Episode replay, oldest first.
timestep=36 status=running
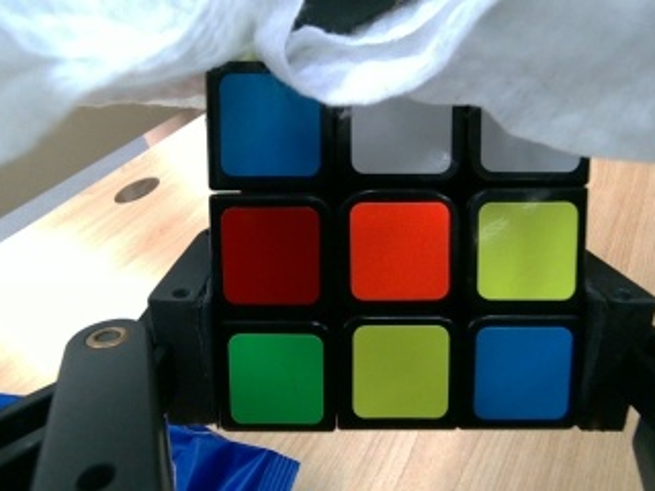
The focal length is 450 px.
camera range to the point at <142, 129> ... 1707 millimetres
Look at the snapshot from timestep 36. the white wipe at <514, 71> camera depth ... 64 millimetres
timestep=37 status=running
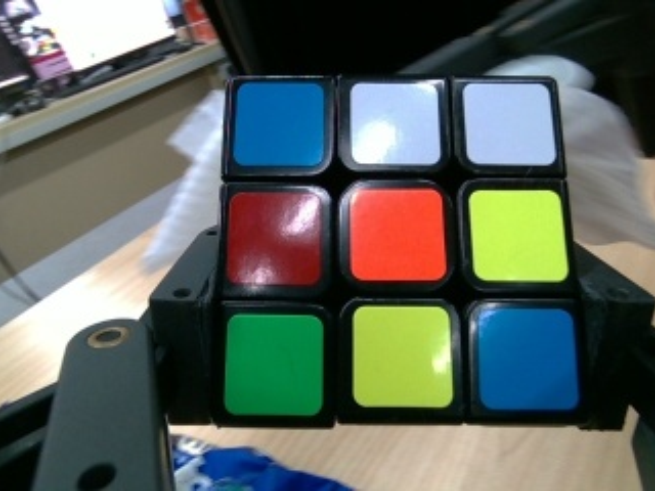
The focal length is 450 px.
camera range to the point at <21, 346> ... 405 millimetres
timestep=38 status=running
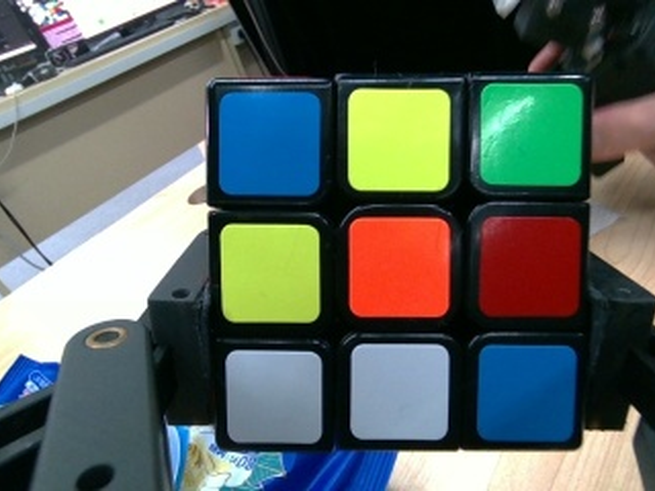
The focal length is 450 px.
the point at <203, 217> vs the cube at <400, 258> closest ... the cube at <400, 258>
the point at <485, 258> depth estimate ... 72 millimetres
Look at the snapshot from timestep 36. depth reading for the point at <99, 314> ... 311 millimetres
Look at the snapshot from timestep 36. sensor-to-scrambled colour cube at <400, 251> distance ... 73 millimetres
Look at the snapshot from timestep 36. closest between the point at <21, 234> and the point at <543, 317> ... the point at <543, 317>
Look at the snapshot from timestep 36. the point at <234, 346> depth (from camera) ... 77 millimetres
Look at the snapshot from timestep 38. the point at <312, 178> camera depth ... 73 millimetres
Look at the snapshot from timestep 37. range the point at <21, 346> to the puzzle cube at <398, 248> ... 450 millimetres
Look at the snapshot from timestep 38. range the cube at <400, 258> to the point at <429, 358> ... 18 millimetres
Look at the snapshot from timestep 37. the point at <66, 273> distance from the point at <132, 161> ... 456 millimetres
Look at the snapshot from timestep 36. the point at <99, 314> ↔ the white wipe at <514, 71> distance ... 318 millimetres
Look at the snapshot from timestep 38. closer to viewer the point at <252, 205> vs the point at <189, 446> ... the point at <252, 205>
